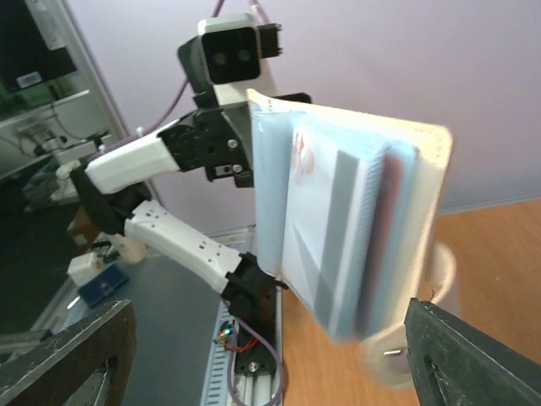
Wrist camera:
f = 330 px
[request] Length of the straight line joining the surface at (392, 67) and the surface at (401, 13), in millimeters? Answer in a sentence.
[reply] The actual distance between the surface at (392, 67) and the surface at (401, 13) is close to 93 mm.
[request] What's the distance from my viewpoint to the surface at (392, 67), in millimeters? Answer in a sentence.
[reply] The surface at (392, 67) has a depth from the camera of 656 mm.
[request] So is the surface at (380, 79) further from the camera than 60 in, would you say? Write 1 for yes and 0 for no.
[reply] 0
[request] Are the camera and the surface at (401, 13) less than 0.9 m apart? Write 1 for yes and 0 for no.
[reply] 1
